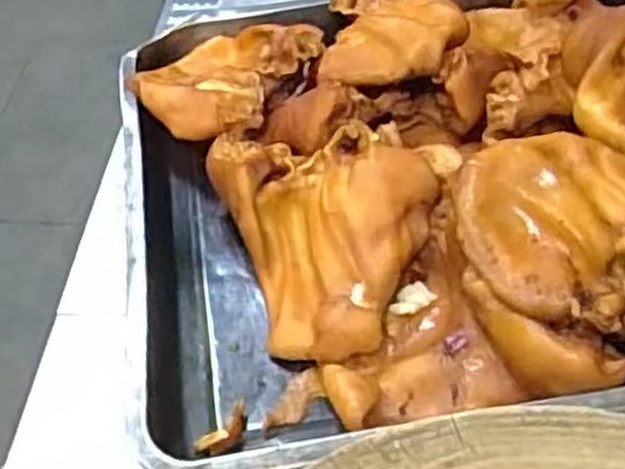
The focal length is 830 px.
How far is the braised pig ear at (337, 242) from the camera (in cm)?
53.8
